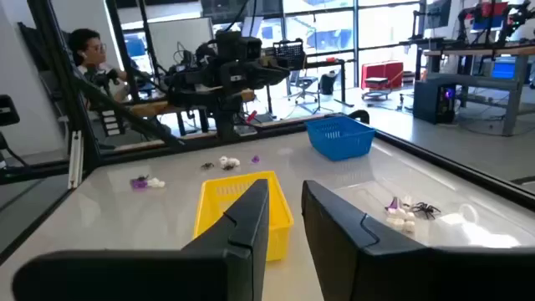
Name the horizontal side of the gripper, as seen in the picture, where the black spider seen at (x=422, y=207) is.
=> Right.
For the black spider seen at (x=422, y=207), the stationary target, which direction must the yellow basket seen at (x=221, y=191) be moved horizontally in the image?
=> Right.
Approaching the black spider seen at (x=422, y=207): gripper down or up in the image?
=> Down.
